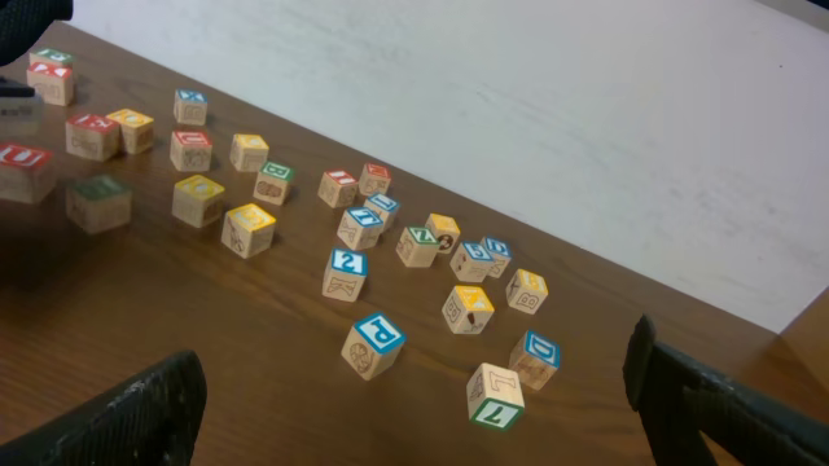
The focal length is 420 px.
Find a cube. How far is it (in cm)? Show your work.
Pixel: (376, 341)
Endpoints: (352, 365), (393, 324)
Apparent span = √((393 − 352)² + (365 − 324)²) = 58 px
Actual span ≈ 4.1 cm
Distance from the camera = focal length × actual span ÷ apparent span = 420 × 4.1 ÷ 58 = 29.7 cm
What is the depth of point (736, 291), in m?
0.624
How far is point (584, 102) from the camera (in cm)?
54.2
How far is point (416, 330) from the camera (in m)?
0.357
